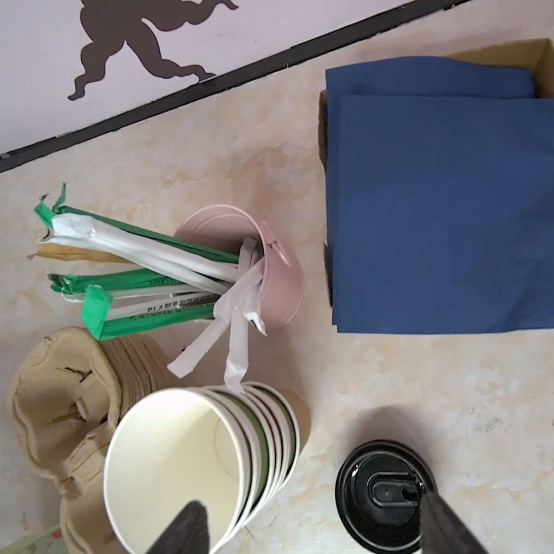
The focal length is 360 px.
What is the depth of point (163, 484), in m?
0.23
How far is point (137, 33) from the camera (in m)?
0.43
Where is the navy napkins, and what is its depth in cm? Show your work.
Pixel: (454, 214)
Edges: (434, 56), (469, 334)
Apparent span = sqrt((469 - 434)^2 + (334 - 56)^2) = 280 px
True span: about 24.0 cm
Depth = focal length * true span / apparent span = 360 * 24.0 / 280 = 30.9 cm
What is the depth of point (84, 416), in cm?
34.3
